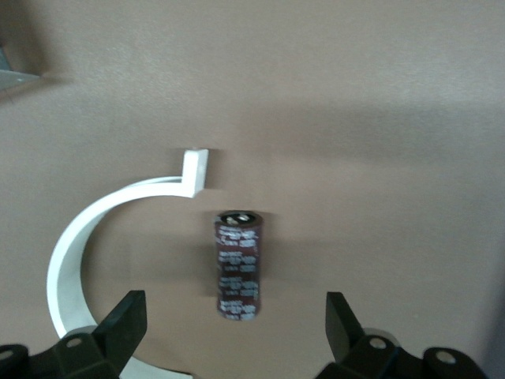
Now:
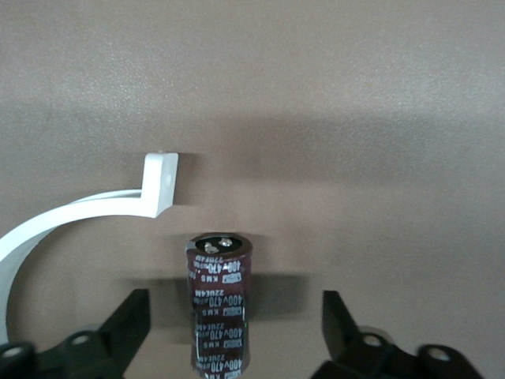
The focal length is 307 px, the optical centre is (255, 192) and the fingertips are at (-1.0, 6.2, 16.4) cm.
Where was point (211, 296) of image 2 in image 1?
[231, 256]
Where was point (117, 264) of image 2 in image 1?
[162, 231]
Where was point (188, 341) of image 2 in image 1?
[214, 294]
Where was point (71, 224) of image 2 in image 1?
[128, 203]
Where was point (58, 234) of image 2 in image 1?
[118, 209]
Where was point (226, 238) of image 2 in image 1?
[244, 215]
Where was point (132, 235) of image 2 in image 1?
[173, 211]
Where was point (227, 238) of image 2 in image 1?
[245, 215]
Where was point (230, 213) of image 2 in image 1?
[249, 195]
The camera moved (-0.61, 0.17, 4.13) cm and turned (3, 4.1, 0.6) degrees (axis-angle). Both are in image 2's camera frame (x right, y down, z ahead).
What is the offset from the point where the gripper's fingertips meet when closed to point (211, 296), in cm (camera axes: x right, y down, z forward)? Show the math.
Same point in image 1: (231, 256)
Lens distortion: small
With the camera's turn undone = (231, 256) rotated by (-3, -4.1, -0.6) degrees = (209, 274)
Shift in y = 274 - 296 = -22 px
Pixels from centre = 274 - 192 = 82 px
Depth = (focal length * move down - pixels from centre * move ahead) / shift = (307 * 0.17 - 82 * 4.13) / (-22) = (52.19 - 338.66) / (-22) = -286.47 / (-22) = 13.0 cm
Right of the camera = (x - centre x) * depth / focal length = (211 - 255) * 13.0 / 307 = -1.9 cm
Down from the camera = (y - centre y) * depth / focal length = (296 - 192) * 13.0 / 307 = 4.4 cm
Offset = (right, down, depth) - fingertips = (-1.9, 4.4, 13.0) - (-1.0, 6.2, 16.4) = (-0.9, -1.8, -3.4) cm
Between the fingers? no
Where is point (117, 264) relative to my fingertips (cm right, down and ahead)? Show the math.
Same point in image 1: (162, 231)
Lens distortion: small
With the camera's turn undone = (162, 231) rotated by (-3, -4.1, -0.6) degrees = (137, 250)
Shift in x = 137 - 117 = 20 px
Pixels from centre = 137 - 255 = -118 px
Depth = (focal length * move right - pixels from centre * move ahead) / shift = (307 * (-0.61) - (-118) * 4.13) / 20 = (-187.27 - (-487.34)) / 20 = 300.07 / 20 = 15.0 cm
Right of the camera = (x - centre x) * depth / focal length = (117 - 255) * 15.0 / 307 = -6.7 cm
Down from the camera = (y - centre y) * depth / focal length = (264 - 192) * 15.0 / 307 = 3.5 cm
Offset = (right, down, depth) - fingertips = (-6.7, 3.5, 15.0) - (-1.0, 6.2, 16.4) = (-5.7, -2.7, -1.4) cm
Between the fingers? no
